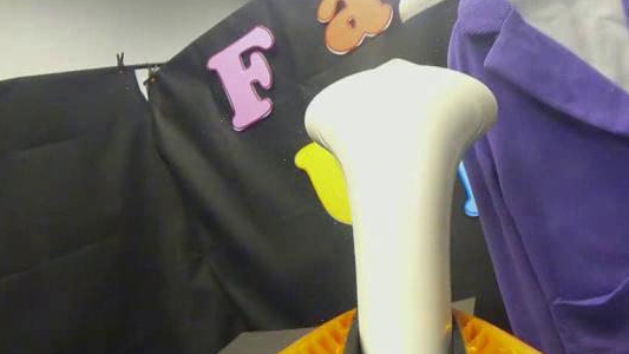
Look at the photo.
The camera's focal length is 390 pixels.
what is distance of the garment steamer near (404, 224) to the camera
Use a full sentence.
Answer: The garment steamer near (404, 224) appears at a camera distance of 0.127 m.
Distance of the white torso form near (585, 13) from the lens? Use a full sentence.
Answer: The camera sees the white torso form near (585, 13) at a depth of 0.278 m.
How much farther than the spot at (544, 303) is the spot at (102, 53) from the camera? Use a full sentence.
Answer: In this image, the spot at (102, 53) is behind the spot at (544, 303) by roughly 1.300 m.
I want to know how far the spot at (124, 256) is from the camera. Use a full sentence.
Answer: Seen from the camera, the spot at (124, 256) lies at a depth of 1.065 m.
